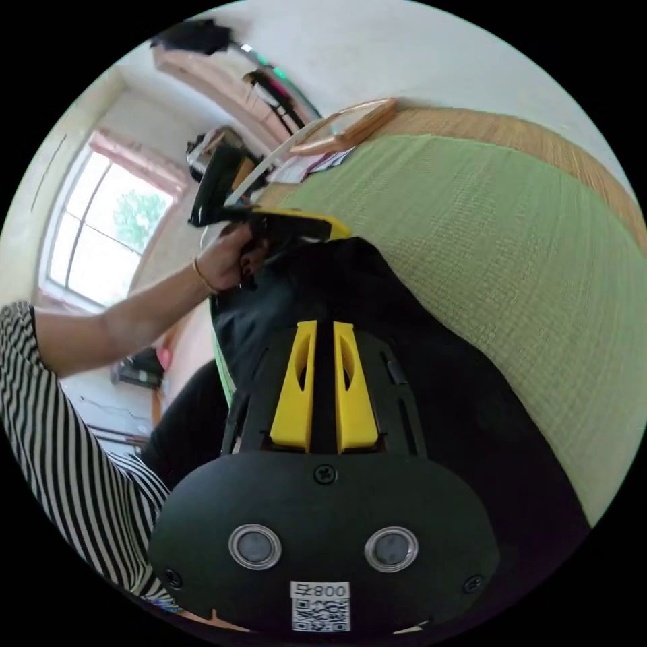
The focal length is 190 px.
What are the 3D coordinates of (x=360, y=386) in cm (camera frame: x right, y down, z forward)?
(1.4, 2.4, 7.9)

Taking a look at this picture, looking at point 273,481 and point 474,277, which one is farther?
point 474,277

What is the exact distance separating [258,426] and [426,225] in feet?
1.03

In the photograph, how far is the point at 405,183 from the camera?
0.947 ft

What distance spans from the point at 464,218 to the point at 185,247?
3452 millimetres

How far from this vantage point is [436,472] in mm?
43

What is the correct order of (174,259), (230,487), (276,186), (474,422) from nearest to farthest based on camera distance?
(230,487), (474,422), (276,186), (174,259)

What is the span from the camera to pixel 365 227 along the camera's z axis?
1.007 ft

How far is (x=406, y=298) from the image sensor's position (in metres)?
0.21

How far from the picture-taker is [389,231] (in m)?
0.28

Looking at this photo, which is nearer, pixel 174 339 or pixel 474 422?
pixel 474 422

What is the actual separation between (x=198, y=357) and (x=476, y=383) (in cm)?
257.1

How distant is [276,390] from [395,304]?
0.18 meters

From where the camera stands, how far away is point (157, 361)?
8.082 feet

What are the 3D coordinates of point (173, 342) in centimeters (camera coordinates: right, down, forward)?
(-287.6, 22.0, 287.7)

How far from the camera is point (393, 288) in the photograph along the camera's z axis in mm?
220

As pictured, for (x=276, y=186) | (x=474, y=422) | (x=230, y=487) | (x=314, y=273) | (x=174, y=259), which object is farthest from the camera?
(x=174, y=259)

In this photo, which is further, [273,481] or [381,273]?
[381,273]

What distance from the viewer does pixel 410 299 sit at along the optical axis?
20.9cm

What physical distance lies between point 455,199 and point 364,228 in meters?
0.17

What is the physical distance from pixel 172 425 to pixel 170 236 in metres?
3.22

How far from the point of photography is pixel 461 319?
0.599 feet

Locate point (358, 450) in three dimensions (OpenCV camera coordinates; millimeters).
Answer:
(11, 43, 60)
